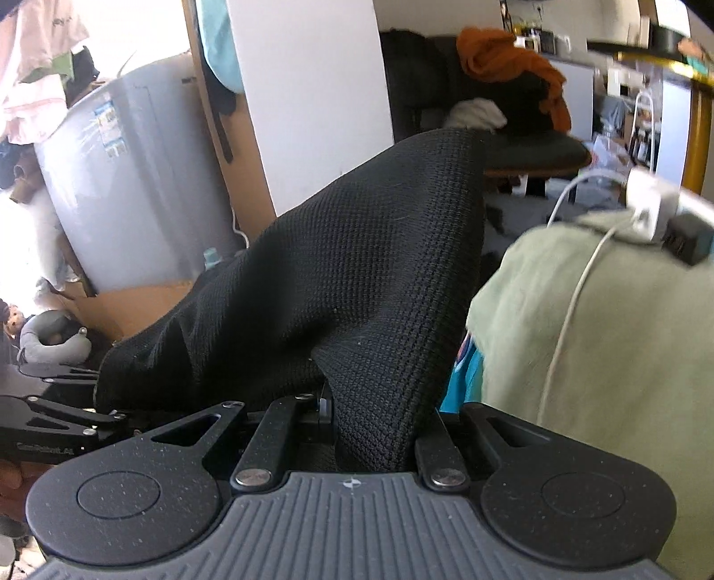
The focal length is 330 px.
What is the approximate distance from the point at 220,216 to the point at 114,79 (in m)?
0.527

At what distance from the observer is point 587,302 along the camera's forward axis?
0.646ft

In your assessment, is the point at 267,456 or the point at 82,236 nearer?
the point at 267,456

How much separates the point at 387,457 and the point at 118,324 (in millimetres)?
1082

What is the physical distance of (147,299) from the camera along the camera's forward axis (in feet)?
2.606

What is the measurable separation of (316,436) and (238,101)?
0.838 meters

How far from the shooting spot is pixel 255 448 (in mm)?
66

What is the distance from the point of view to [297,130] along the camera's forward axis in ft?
1.508

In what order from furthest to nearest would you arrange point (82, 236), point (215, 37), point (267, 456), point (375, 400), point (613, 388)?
point (82, 236) > point (215, 37) > point (613, 388) > point (375, 400) > point (267, 456)

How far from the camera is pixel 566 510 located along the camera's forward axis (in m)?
0.042

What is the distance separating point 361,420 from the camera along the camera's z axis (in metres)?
0.087

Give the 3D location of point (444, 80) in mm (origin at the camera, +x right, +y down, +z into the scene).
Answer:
(268, -673, 812)

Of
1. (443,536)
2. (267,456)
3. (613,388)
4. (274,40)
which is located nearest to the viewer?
(443,536)

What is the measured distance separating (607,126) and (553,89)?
177.8 cm

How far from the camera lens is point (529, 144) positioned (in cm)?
63.6

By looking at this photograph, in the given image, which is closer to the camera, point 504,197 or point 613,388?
point 613,388

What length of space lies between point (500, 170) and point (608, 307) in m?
0.495

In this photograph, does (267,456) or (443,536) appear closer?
(443,536)

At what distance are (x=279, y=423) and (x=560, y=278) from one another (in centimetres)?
22.8

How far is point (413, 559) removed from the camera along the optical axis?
38 millimetres

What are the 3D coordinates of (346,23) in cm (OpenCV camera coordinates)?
(-1.3, -39.6, 34.5)

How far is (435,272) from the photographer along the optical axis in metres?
0.086

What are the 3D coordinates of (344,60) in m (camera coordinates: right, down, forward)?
(-0.016, -0.350, 0.384)
